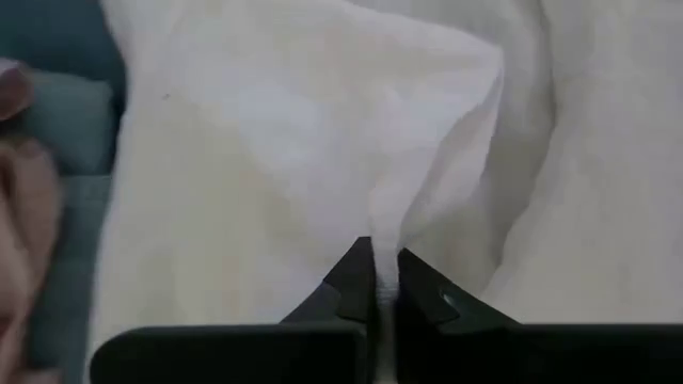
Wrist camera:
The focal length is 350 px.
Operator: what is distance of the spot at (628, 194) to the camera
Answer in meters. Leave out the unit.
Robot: 0.155
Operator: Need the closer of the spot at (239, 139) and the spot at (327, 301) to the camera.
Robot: spot at (327, 301)
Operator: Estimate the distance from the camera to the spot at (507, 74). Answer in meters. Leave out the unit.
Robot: 0.154
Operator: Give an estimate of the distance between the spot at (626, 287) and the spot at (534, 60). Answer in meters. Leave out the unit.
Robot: 0.114
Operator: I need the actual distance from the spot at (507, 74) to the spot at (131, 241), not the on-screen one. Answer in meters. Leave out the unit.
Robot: 0.192
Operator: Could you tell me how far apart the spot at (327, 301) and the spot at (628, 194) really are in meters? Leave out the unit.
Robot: 0.161
